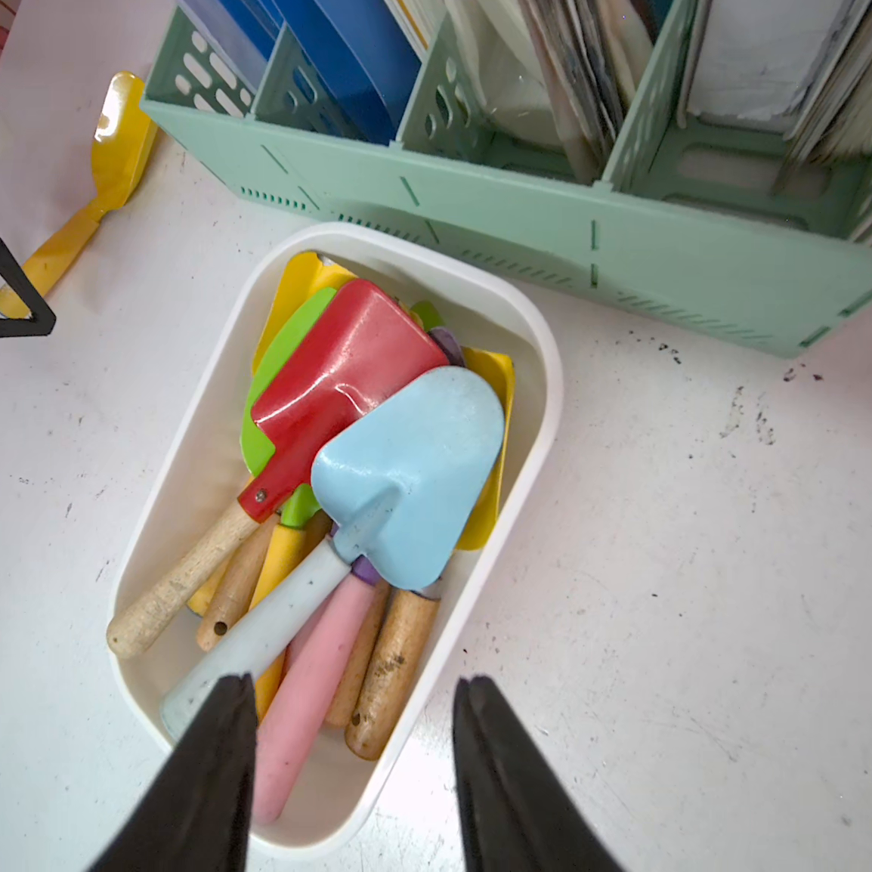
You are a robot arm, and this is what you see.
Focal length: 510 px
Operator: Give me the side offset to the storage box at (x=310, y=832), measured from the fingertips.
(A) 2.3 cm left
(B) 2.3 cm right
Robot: A
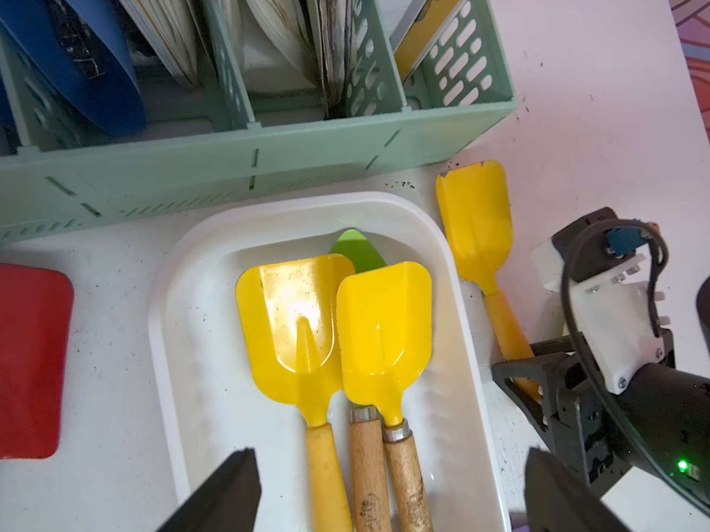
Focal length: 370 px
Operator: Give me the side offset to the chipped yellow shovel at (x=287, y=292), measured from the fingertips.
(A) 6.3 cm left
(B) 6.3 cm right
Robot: A
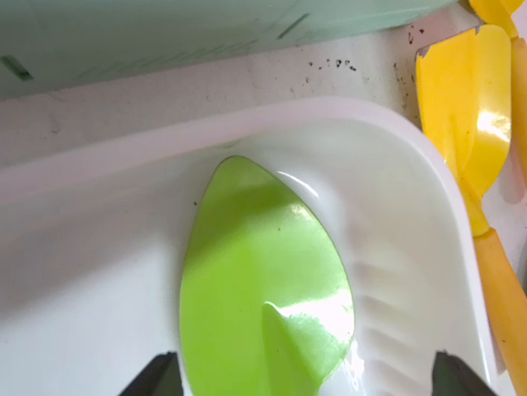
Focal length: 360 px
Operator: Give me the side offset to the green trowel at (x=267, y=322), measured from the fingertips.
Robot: 1.5 cm left
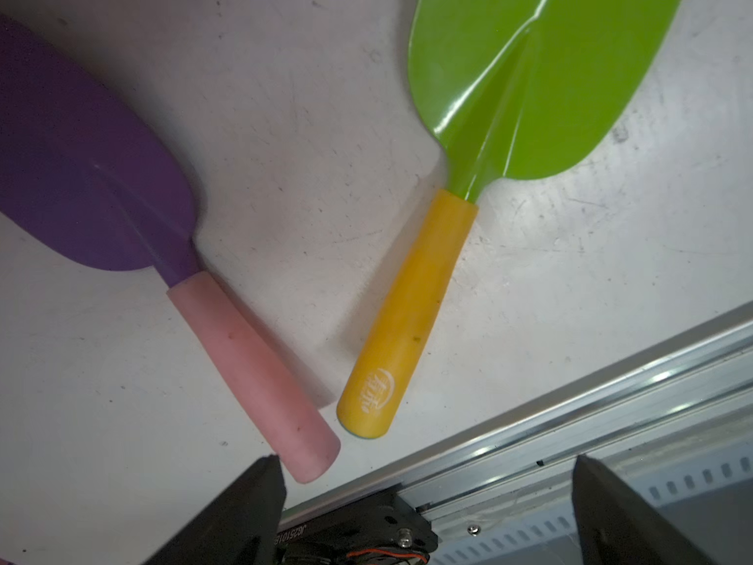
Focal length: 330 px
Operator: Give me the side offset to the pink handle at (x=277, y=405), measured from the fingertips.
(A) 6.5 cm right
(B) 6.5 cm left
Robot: B
